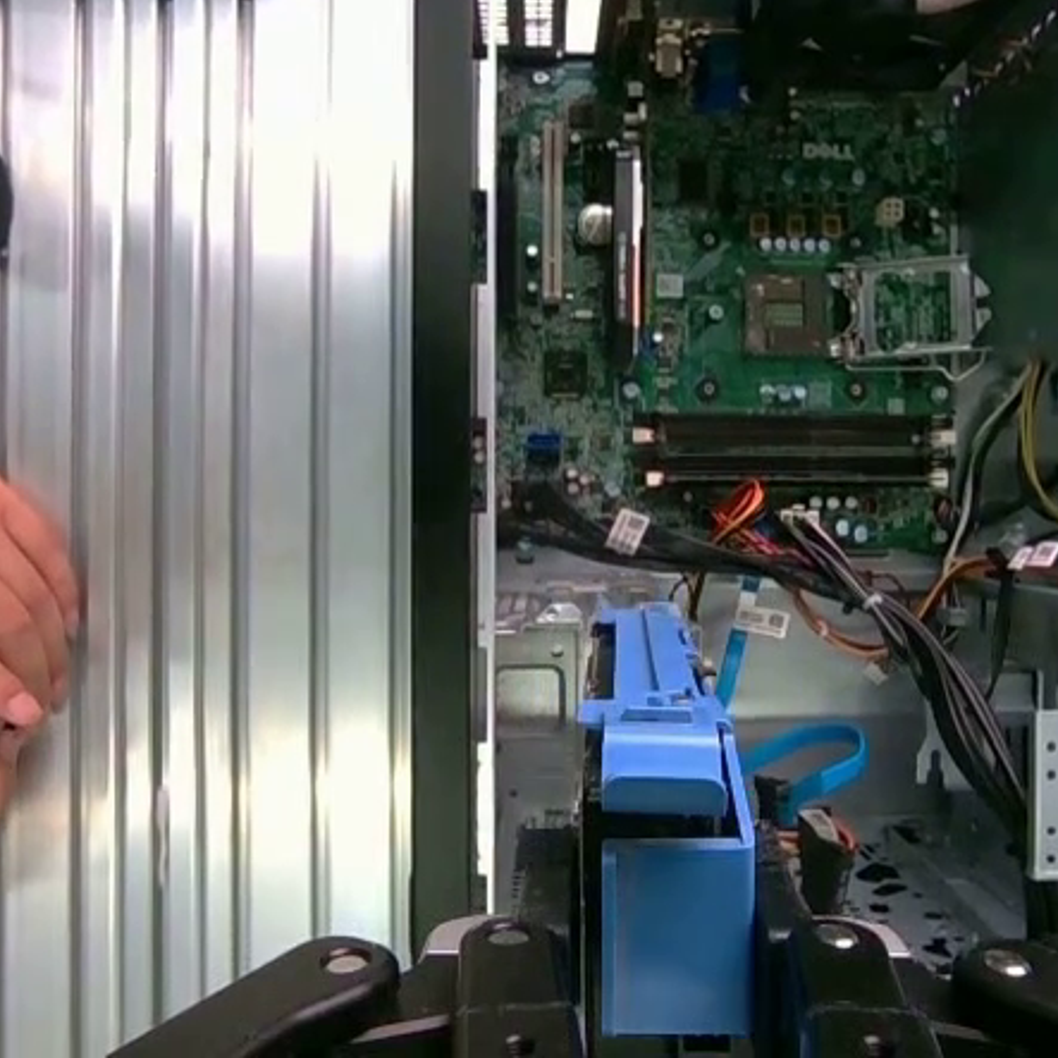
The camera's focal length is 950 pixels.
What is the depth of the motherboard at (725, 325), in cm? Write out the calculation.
Actual size ≈ 20.1 cm
Edges: (706, 506), (748, 107)
Size in pixels = √((748 − 706)² + (506 − 107)²) = 401 px
Distance from the camera = focal length × actual size ÷ size in pixels = 950 × 20.1 ÷ 401 = 47.6 cm
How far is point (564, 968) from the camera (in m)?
0.107
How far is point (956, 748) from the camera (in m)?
0.373
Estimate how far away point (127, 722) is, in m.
0.471
